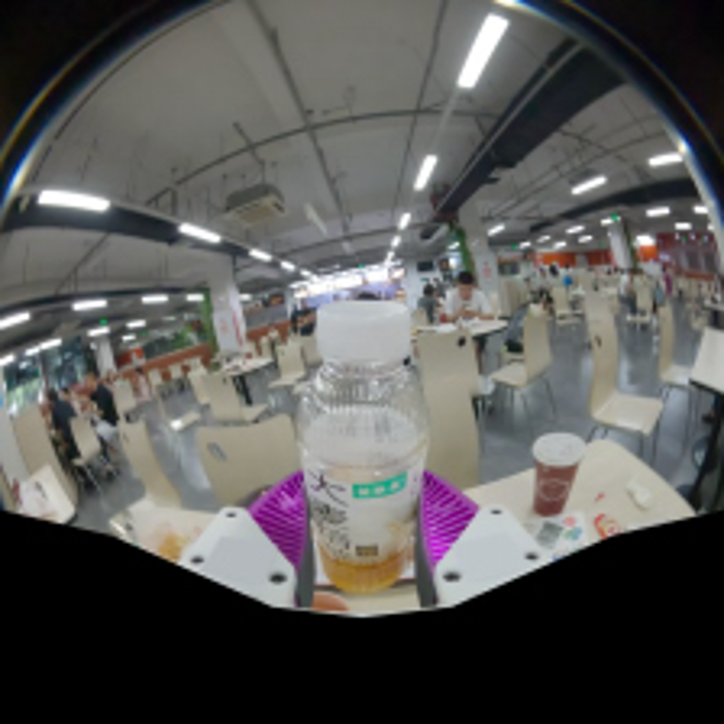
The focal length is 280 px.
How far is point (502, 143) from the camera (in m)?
2.659
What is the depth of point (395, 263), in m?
7.599
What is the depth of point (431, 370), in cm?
174.9
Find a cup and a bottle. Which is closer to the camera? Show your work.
Cup: pixel (560, 457), depth ≈ 31.4 cm
Bottle: pixel (363, 434), depth ≈ 9.4 cm
Compare the depths: 9.4 < 31.4
Answer: bottle
